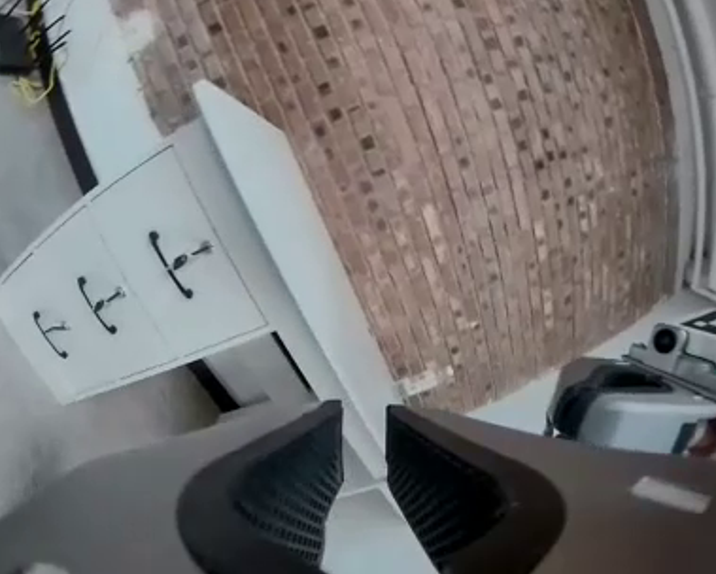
**Could you estimate how far the spot at pixel [187, 42] is from the camera? Report lengths in cm. Answer in JSON.**
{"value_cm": 66.0}

**How far does the camera sit from the spot at pixel [537, 242]? Report lengths in cm. Answer in JSON.**
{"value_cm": 103.7}

**What's the distance to the spot at pixel [435, 114] from the camera position? Report lengths in cm. Answer in JSON.**
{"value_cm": 82.6}

